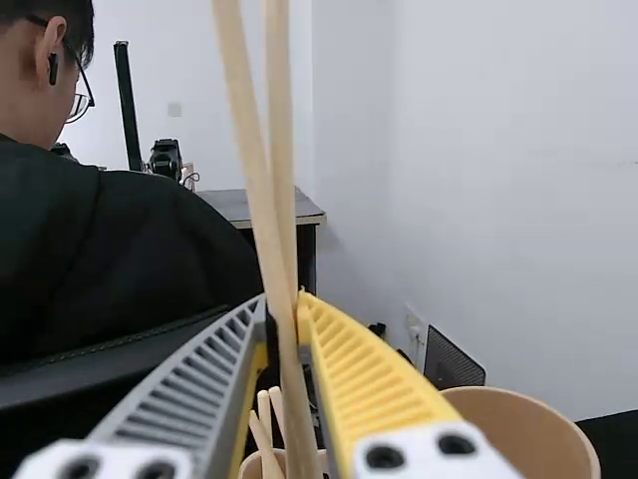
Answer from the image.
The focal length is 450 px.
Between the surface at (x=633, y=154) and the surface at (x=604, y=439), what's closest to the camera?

the surface at (x=604, y=439)

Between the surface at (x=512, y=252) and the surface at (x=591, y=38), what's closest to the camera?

the surface at (x=591, y=38)

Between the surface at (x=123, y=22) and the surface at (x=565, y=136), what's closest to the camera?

the surface at (x=565, y=136)

